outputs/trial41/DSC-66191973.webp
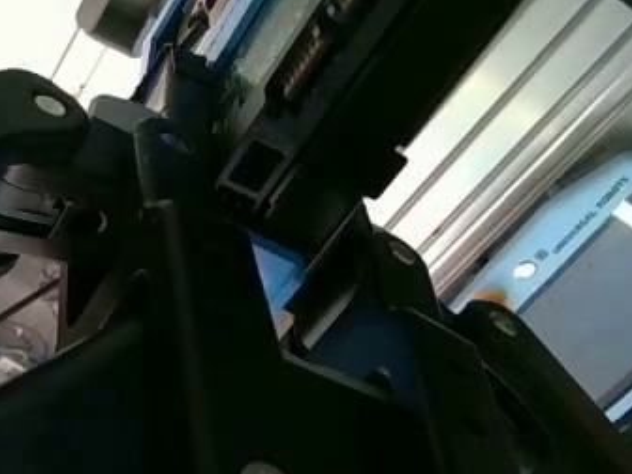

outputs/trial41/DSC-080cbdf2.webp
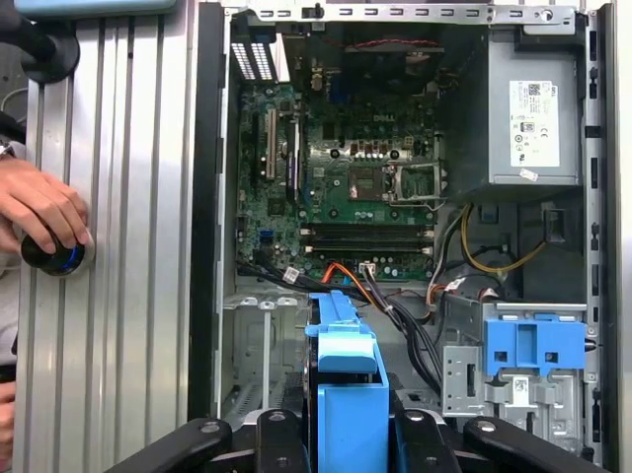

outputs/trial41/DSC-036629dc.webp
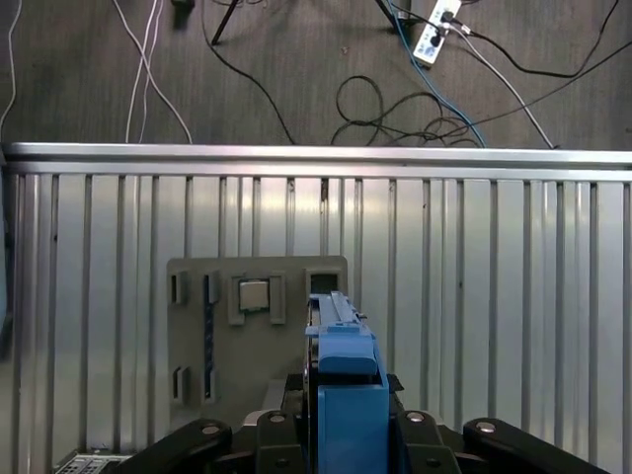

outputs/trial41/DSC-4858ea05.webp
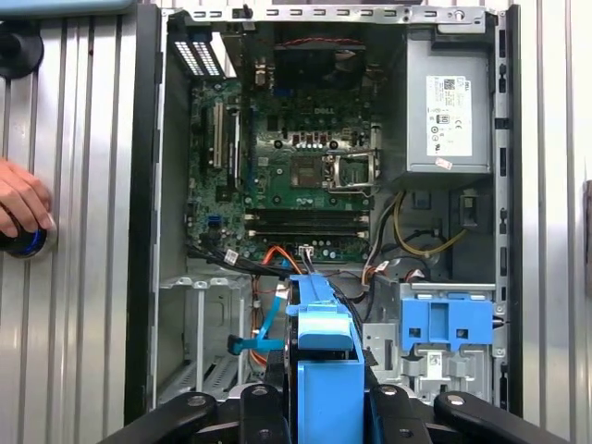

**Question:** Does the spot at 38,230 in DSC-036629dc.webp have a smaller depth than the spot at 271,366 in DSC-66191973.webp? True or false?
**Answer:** False

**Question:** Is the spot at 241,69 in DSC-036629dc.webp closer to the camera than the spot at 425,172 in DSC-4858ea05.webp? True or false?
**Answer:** False

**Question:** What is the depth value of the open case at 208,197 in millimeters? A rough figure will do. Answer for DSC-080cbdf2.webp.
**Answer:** 332 mm

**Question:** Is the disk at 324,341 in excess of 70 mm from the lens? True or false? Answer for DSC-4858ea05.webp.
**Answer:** True

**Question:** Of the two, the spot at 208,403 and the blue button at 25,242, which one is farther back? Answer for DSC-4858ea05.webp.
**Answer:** The blue button at 25,242

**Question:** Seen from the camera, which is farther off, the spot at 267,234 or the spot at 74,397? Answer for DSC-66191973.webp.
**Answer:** The spot at 267,234

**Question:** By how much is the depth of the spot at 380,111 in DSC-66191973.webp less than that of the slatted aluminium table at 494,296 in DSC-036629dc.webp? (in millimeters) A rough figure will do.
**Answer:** 346 mm

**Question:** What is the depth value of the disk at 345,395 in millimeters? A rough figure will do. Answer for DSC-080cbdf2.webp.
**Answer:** 118 mm

